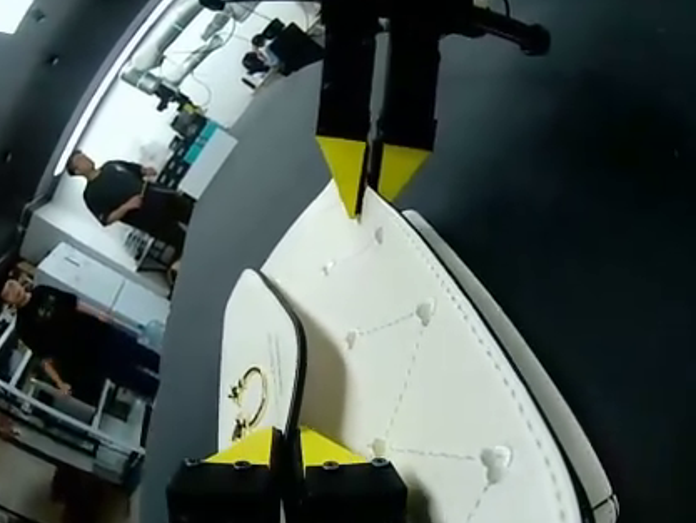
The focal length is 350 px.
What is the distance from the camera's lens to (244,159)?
91.4cm

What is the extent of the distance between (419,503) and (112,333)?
9.377 feet

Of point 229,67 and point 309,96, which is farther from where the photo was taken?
point 229,67

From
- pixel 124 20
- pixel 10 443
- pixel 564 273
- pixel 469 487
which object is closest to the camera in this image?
pixel 469 487

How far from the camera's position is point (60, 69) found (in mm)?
3312

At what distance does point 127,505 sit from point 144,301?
2961 mm

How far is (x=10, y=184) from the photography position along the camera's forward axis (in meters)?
3.600

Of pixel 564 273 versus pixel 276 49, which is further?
pixel 276 49

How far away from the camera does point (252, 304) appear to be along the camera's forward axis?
17.7cm

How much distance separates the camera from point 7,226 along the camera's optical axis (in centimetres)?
376.1

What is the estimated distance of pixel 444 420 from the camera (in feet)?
0.286

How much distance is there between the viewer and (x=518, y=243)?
0.493ft

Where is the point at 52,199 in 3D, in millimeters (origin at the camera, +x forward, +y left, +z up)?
(4338, 4825, 1241)

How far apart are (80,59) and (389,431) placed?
5.974 meters

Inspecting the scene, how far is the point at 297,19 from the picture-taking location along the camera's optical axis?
409.7cm

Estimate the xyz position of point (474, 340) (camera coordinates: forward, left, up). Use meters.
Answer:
(0.090, -0.035, -0.020)

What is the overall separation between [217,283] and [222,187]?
559mm

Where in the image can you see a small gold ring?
[247, 393]
